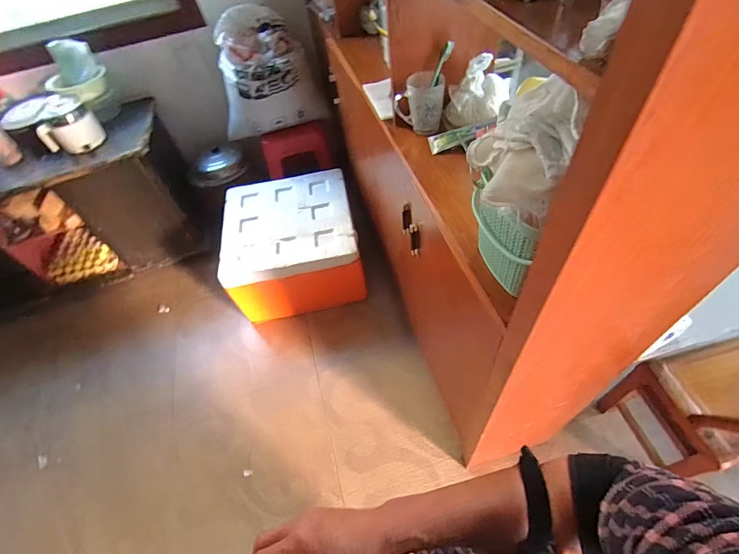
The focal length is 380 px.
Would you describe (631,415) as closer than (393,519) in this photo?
No

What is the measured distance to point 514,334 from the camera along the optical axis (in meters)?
0.567

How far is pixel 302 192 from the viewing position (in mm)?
1638

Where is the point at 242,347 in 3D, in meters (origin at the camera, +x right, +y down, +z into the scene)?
(-0.553, 0.308, 1.642)

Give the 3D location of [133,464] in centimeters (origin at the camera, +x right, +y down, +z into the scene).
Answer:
(-83.9, 66.5, 133.9)

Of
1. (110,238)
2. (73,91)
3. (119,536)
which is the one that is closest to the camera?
(119,536)

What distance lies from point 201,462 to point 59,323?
3.437ft

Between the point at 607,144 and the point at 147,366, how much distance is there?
1786mm

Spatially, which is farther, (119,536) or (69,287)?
(69,287)

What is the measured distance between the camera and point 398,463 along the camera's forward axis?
128.8cm

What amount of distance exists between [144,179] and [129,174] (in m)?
0.057

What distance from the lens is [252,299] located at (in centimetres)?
166.2

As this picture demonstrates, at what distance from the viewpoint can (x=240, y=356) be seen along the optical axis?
162.6cm

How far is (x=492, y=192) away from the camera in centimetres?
44.1

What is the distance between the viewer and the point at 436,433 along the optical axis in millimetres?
1382

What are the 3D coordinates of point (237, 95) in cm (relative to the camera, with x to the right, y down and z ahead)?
(-54.4, -74.8, 155.3)

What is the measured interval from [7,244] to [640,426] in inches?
97.51

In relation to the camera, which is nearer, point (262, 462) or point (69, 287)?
point (262, 462)

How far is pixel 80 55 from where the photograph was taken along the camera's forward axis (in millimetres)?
1400

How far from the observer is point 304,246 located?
1.456 m

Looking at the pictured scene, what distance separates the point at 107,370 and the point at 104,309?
0.336m

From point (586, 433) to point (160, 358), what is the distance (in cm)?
168.1

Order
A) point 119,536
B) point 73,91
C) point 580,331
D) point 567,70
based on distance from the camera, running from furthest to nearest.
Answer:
point 73,91 → point 119,536 → point 580,331 → point 567,70
